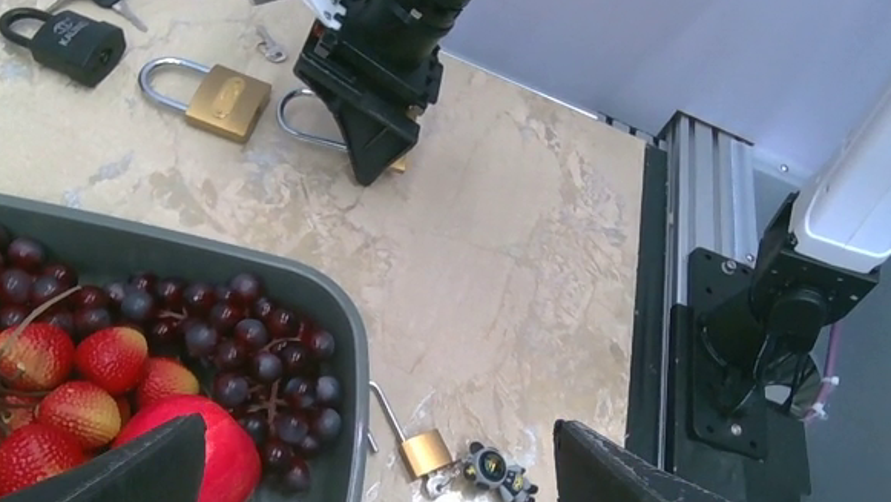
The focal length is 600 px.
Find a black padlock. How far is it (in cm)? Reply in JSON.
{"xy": [63, 46], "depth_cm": 45.8}
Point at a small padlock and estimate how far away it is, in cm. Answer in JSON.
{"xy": [425, 452], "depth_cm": 40.4}
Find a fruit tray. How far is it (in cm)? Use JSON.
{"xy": [140, 235], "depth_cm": 36.3}
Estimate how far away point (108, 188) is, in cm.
44.2
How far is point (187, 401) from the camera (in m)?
0.32
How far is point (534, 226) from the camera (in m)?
0.54
